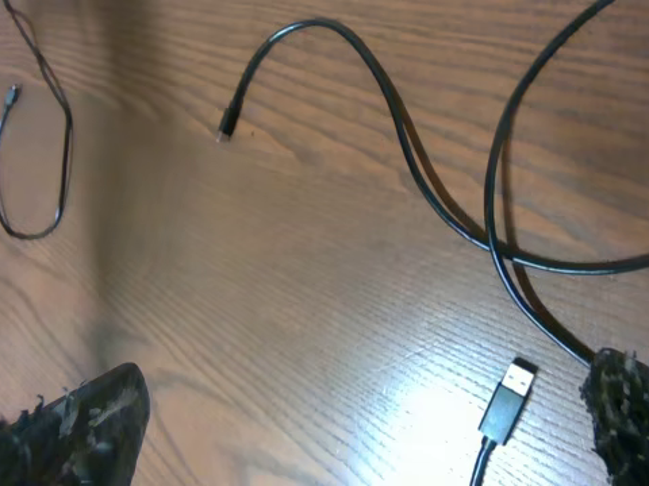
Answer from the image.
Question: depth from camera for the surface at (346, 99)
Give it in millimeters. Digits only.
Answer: 276

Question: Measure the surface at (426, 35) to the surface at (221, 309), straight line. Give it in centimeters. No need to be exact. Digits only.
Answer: 23

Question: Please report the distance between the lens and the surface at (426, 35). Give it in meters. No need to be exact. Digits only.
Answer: 0.25

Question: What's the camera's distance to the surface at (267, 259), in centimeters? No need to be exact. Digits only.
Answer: 31

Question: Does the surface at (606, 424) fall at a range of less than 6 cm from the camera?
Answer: Nope

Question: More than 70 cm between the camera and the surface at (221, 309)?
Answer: Nope

